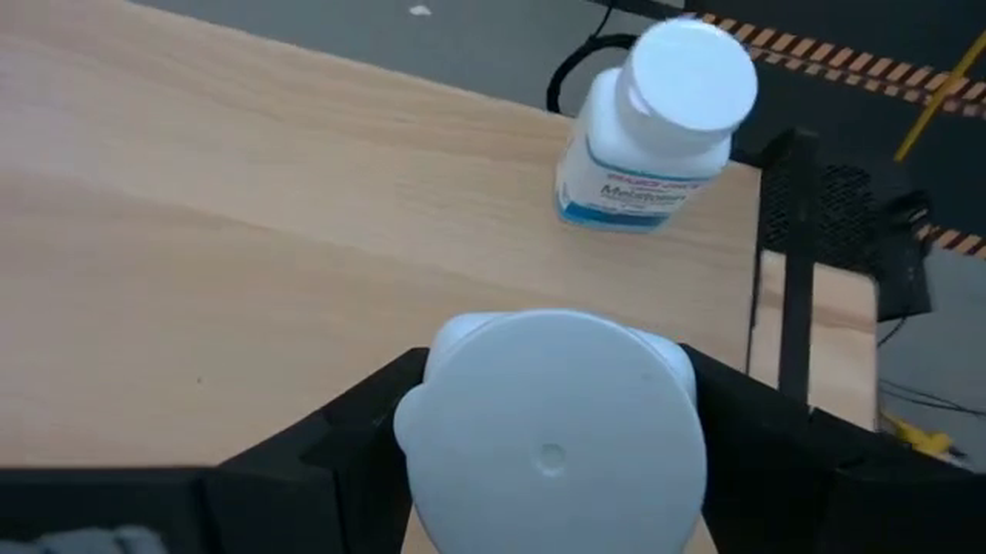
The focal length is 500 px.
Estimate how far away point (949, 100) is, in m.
1.520
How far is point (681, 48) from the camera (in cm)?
14.8
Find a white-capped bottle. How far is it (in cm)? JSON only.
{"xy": [669, 102], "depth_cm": 14.4}
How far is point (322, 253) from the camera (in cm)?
20.4
